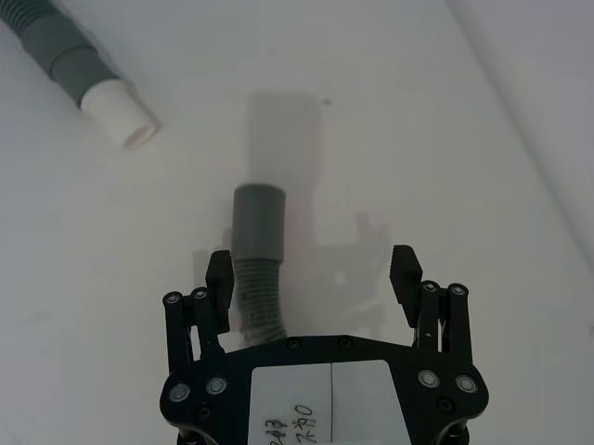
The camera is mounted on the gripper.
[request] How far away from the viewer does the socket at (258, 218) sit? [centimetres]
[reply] 20.6 cm
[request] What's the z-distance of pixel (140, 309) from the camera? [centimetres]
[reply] 18.7 cm
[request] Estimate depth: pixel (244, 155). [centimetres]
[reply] 22.2 cm
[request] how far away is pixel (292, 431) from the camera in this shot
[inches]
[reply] 3.6 in
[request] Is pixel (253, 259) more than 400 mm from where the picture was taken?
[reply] No
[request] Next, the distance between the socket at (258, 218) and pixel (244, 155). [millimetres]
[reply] 43 mm
